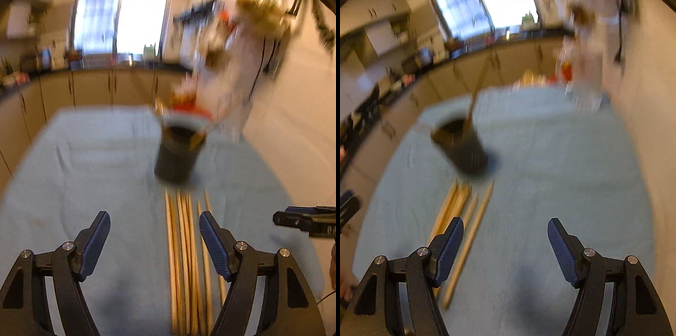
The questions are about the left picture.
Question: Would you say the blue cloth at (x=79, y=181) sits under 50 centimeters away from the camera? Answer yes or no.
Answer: yes

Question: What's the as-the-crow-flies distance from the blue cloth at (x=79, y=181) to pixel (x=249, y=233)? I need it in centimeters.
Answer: about 33.9 centimeters

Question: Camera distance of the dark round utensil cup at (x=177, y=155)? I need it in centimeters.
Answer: about 25.6 centimeters

